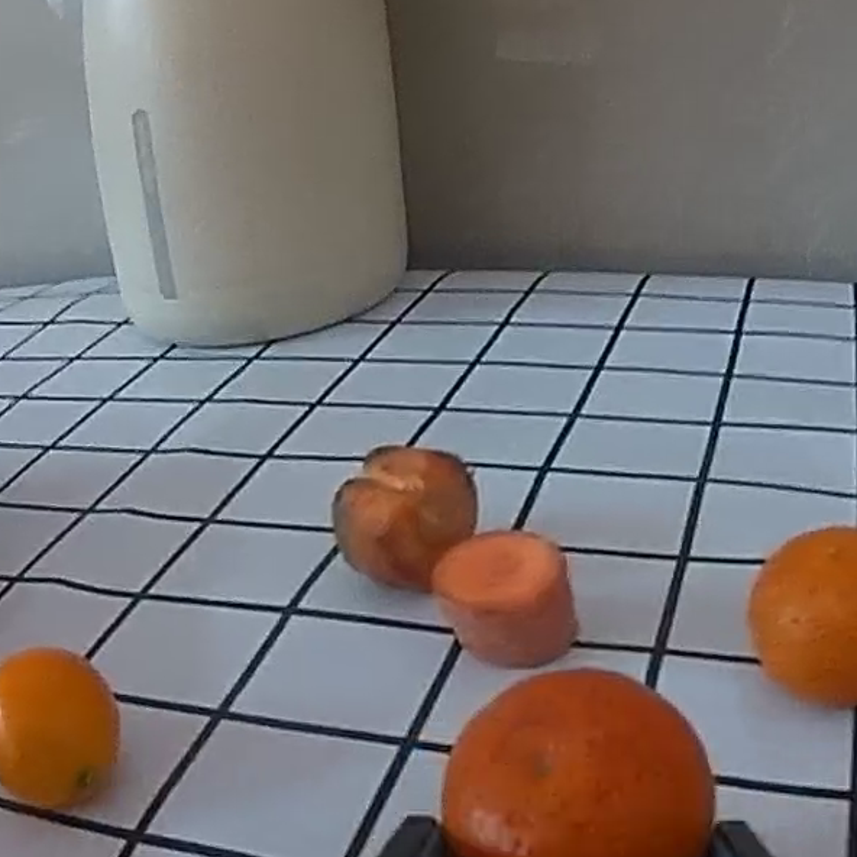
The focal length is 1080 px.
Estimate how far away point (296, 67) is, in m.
0.375
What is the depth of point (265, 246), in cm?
40.4
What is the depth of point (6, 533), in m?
0.312
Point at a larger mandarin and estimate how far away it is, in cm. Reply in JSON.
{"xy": [576, 804], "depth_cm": 13.3}
